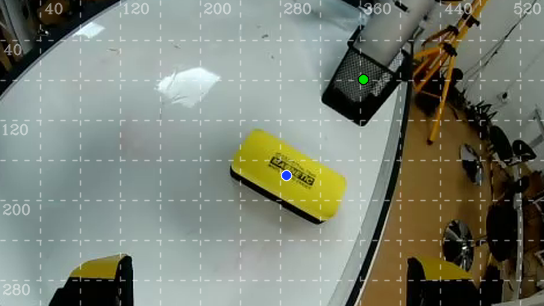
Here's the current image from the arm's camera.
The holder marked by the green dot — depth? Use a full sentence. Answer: The depth of the holder marked by the green dot is 0.262 m.
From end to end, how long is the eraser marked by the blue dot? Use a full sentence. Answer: The estimated length of the eraser marked by the blue dot is 0.109 m.
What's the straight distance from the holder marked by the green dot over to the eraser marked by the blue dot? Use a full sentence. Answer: The vector from the holder marked by the green dot to the eraser marked by the blue dot has a length of 0.148 m.
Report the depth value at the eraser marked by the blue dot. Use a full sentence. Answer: The eraser marked by the blue dot lies at roughly 0.225 m from the camera.
